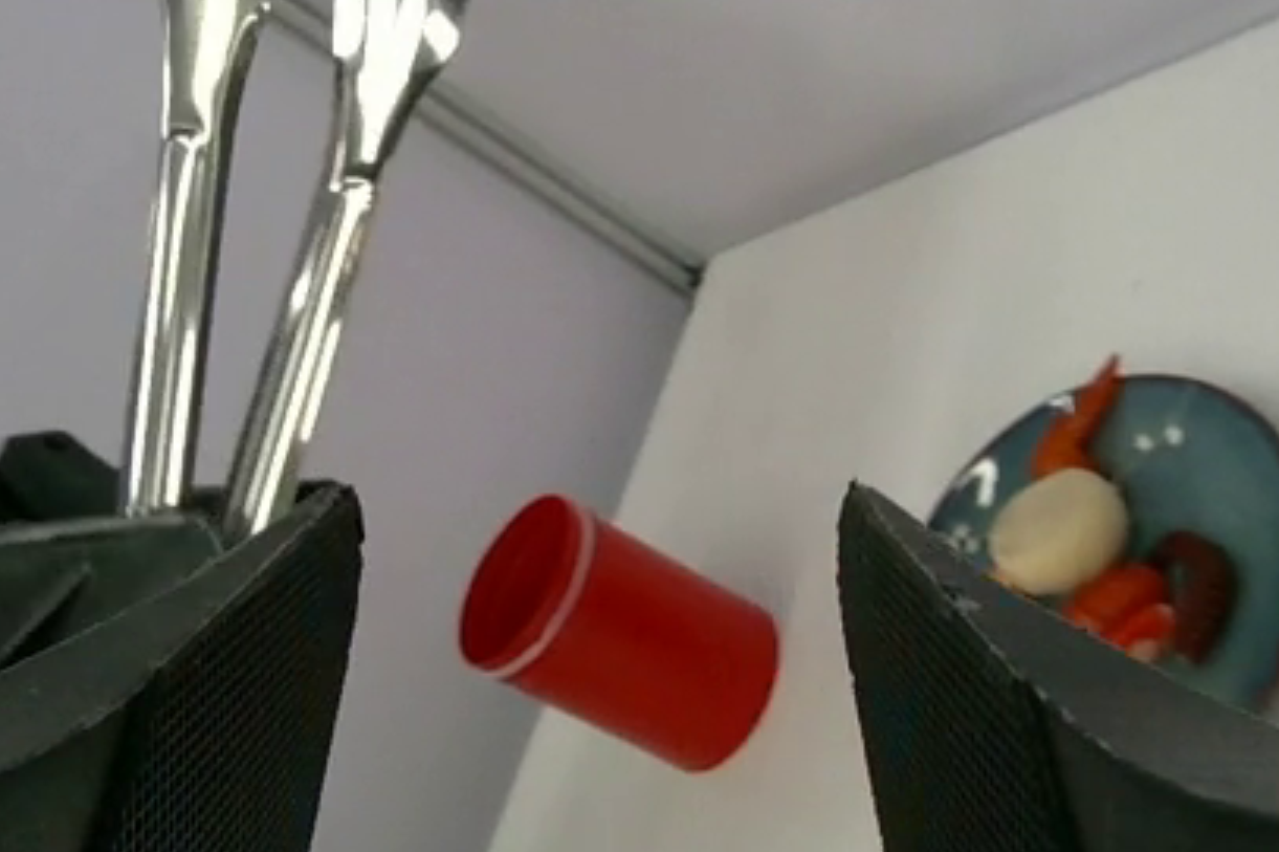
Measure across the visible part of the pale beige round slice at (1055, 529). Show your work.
Real span ~ 4.7 cm
Edge pixels: (1034, 486), (1082, 582)
Span in the image = sqrt((1082 - 1034)**2 + (582 - 486)**2) = 107 px
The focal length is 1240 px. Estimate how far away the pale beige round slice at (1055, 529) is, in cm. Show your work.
Depth = focal length * real span / span in the image = 1240 * 4.7 / 107 = 54.5 cm
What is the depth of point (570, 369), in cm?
103.5
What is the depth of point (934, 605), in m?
0.106
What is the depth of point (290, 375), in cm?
30.7
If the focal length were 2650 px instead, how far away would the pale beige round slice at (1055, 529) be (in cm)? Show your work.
Depth = focal length * real span / span in the image = 2650 * 4.7 / 107 = 116.4 cm
